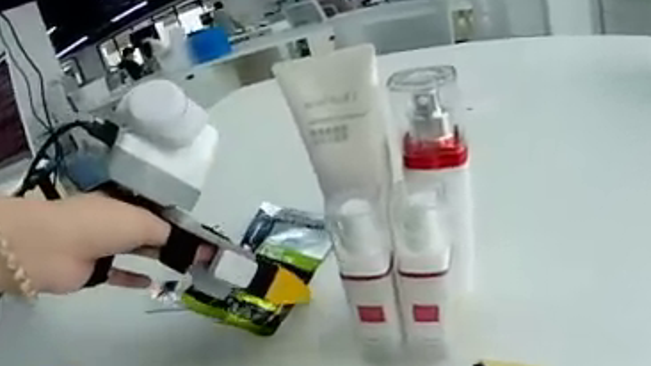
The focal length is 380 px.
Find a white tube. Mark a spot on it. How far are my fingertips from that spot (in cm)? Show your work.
Where the fingertips would meet: pixel (308, 359), depth ≈ 12.8 cm
White tube: pixel (329, 91), depth ≈ 19.9 cm
Forward = object depth − fingertip depth = 19.9 − 12.8 = 7.1 cm
Right of the fingertips ≈ 1.8 cm
Down from the fingertips ≈ -12.0 cm
Distance = √(forward² + right² + down²) = √(7.1² + 1.8² + (-12.0)²) = 14.1 cm
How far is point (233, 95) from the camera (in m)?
1.187
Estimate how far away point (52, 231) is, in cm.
18.1
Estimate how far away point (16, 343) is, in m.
0.373
